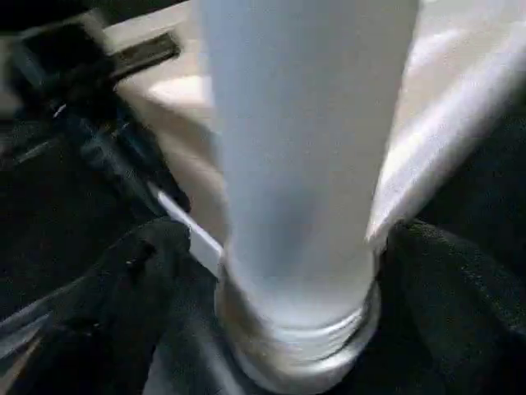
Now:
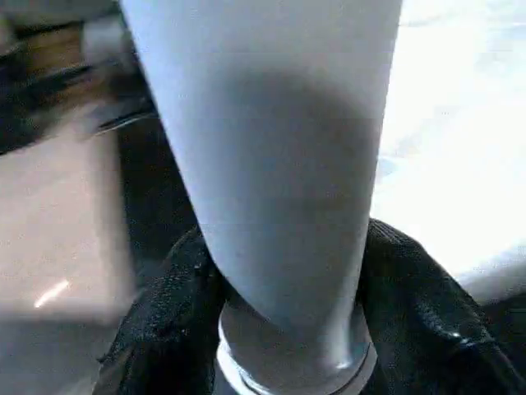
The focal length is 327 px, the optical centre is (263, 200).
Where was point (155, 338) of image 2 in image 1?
on the gripper
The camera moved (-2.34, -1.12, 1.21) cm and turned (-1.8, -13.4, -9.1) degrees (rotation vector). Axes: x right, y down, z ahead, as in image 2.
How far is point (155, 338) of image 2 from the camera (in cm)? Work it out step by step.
Same point in image 1: it moves with the camera, so can't triangulate
Depth by eye ~ 6.1 cm
